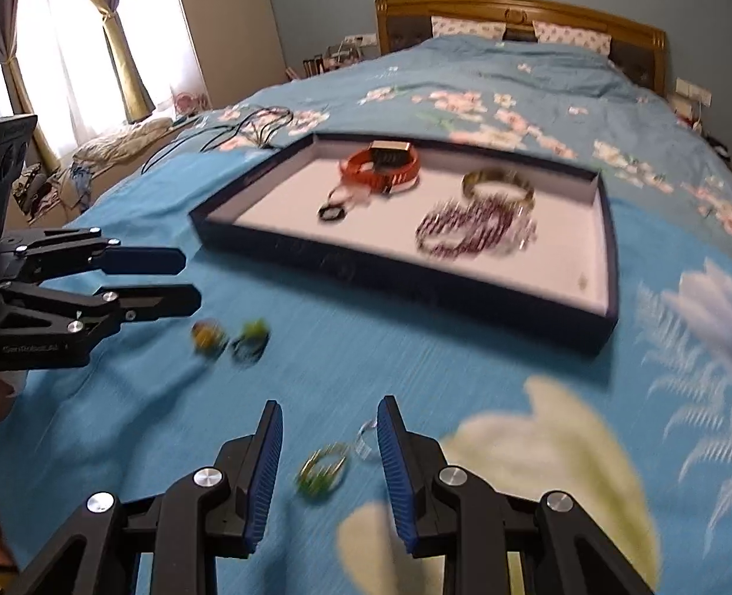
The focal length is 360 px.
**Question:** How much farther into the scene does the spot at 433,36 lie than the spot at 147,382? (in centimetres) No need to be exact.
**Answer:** 150 cm

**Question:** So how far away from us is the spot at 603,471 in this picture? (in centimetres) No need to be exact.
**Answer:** 12 cm

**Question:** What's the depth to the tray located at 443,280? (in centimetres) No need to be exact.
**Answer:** 18 cm

